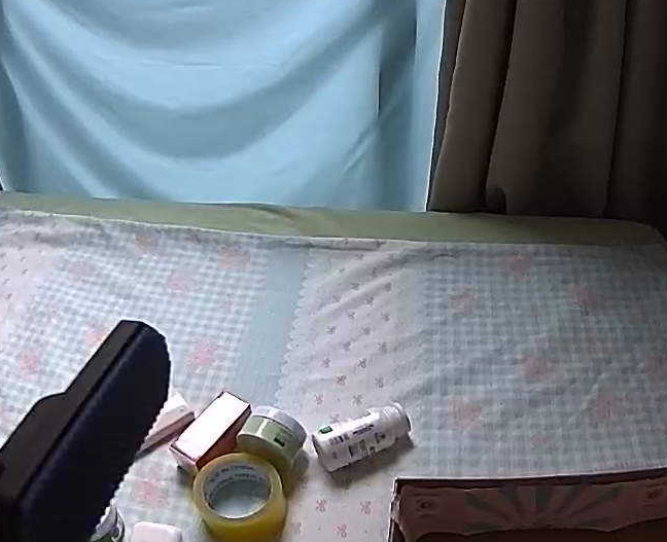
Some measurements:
**Question:** Estimate the distance from the camera to the point at x=220, y=502. Report lengths in centimetres.
**Answer:** 67.5 cm.

**Question:** Estimate the distance from the camera to the yellow tape roll at x=242, y=499. Report lengths in centimetres.
**Answer:** 67.8 cm.

**Question:** Estimate the distance from the camera to the green-lidded jar at x=274, y=433. Report lengths in centimetres.
**Answer:** 67.9 cm.

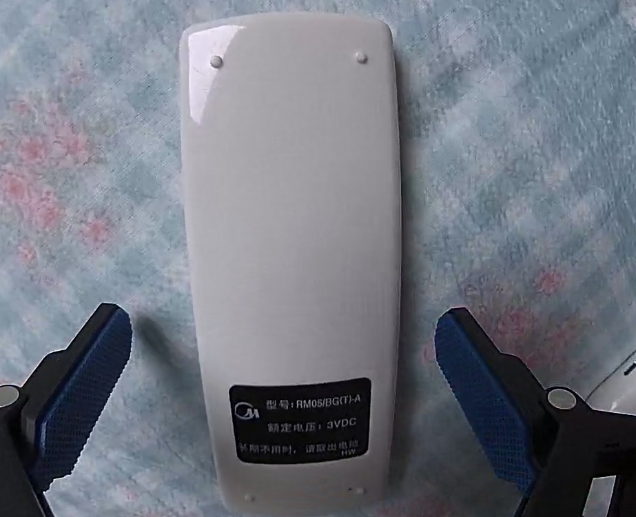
**Question:** Estimate the distance from the camera to the point at x=343, y=495. Report lengths in centimetres.
**Answer:** 12.5 cm.

**Question:** Estimate the distance from the camera to the white remote at x=291, y=257. Report lengths in centimetres.
**Answer:** 10.4 cm.

**Question:** Estimate the distance from the camera to the point at x=248, y=412. Report lengths in centimetres.
**Answer:** 11.3 cm.

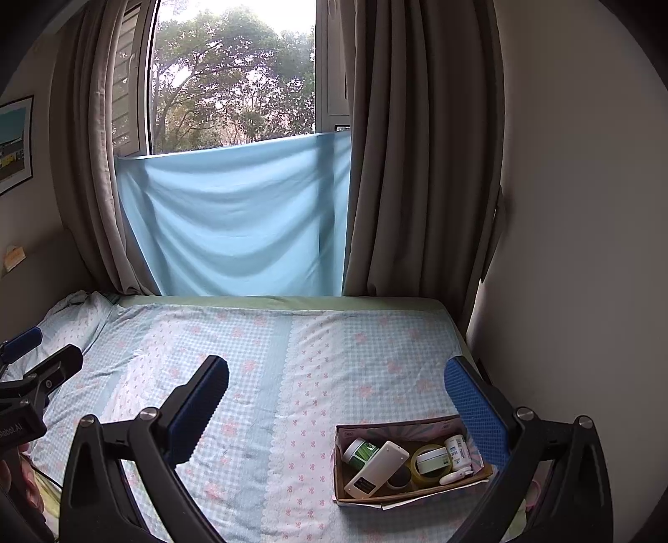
**Question:** Estimate the distance from the camera to the green-labelled bottle at x=359, y=452. Report lengths in centimetres.
**Answer:** 45.0 cm.

**Question:** Estimate the distance from the camera to the white remote at x=378, y=468. Report lengths in centimetres.
**Answer:** 40.6 cm.

**Question:** Estimate the distance from the camera to the small white bottle at x=457, y=451. Report lengths in centimetres.
**Answer:** 43.7 cm.

